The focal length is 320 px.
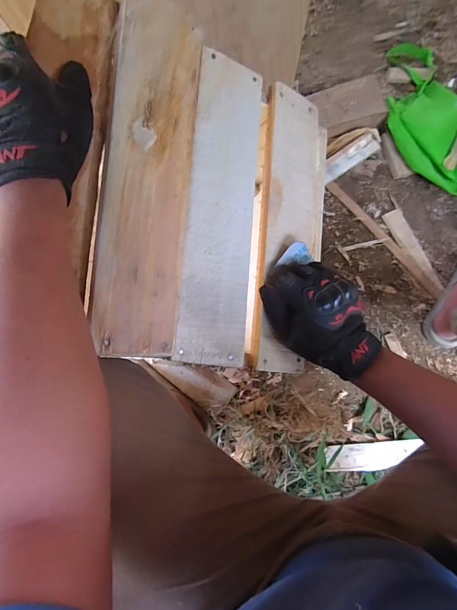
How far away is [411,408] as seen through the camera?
13.54 inches

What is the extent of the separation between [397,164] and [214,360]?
81.5cm

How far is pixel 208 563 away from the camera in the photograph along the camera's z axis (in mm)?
297

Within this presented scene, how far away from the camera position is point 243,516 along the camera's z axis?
341 millimetres

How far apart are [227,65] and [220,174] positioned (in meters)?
0.152

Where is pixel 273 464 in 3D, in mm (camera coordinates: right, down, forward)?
(101, 359, 715)

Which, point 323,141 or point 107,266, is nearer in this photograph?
point 107,266

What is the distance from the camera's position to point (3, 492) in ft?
0.618

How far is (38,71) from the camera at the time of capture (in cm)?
27.6

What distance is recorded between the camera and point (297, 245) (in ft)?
1.399

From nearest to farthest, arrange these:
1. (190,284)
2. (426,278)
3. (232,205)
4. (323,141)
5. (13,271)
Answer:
(13,271) → (190,284) → (232,205) → (323,141) → (426,278)

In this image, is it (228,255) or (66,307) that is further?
(228,255)

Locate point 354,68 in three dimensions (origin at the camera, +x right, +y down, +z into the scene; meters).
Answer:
(0.362, -0.678, 0.982)

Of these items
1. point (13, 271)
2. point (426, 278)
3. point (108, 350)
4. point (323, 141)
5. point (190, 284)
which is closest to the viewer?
point (13, 271)

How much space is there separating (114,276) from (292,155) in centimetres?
30.8

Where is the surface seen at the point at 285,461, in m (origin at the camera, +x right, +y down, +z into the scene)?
(0.129, 0.353, 0.717)

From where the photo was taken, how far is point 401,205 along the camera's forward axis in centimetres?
89.0

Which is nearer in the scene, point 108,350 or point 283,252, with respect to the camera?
point 108,350

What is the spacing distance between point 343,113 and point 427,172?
0.266 m

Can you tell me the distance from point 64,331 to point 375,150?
2.920 feet

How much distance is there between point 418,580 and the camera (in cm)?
26.8

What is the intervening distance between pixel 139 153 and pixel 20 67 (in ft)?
0.355

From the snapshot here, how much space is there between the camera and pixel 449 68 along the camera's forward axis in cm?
97.5
